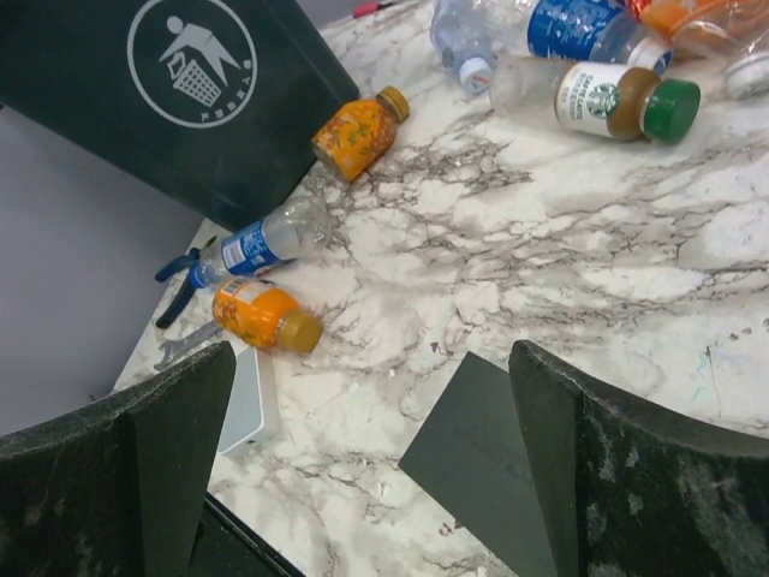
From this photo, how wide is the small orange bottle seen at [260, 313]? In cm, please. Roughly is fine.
6 cm

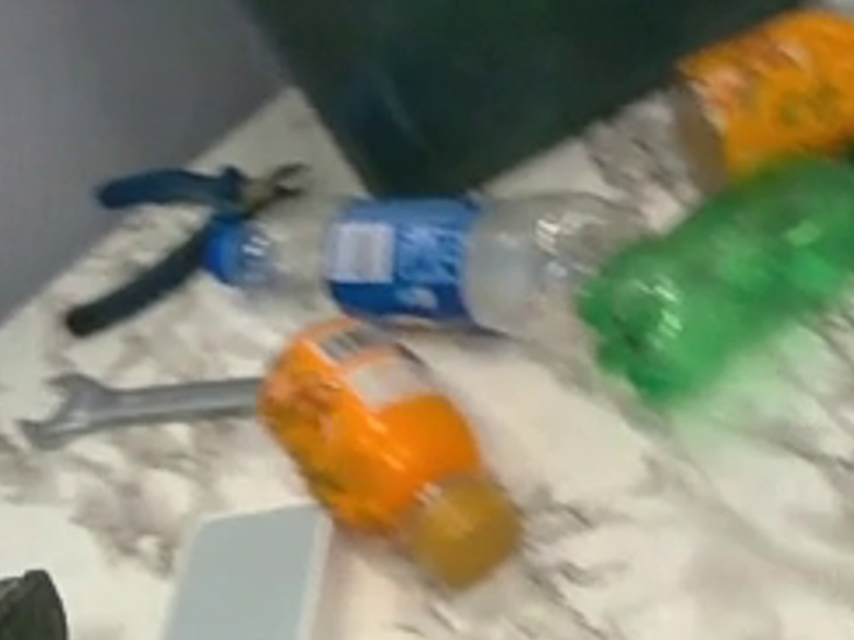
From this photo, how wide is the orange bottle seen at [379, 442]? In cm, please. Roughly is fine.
6 cm

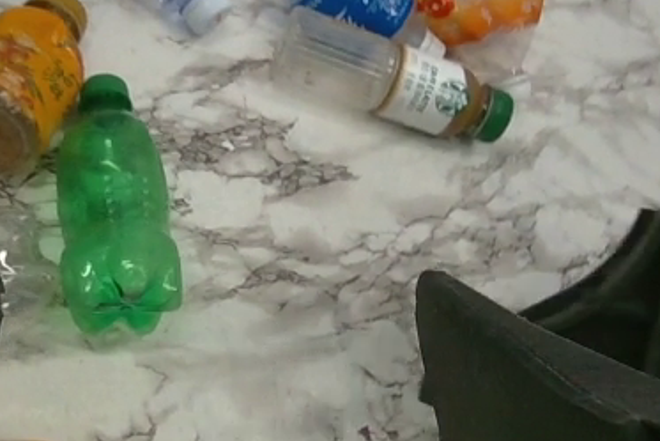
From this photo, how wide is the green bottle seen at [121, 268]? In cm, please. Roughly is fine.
6 cm

